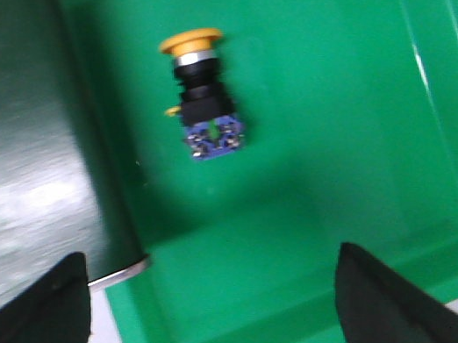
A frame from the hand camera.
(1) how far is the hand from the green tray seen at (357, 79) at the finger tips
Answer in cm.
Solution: The gap from the gripper tips to the green tray seen at (357, 79) is around 21.6 centimetres.
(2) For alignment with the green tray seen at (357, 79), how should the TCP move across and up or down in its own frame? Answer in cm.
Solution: The sideways and vertical offset from the gripper's axis to the green tray seen at (357, 79) is 9.4 centimetres to the right and 2.2 centimetres up.
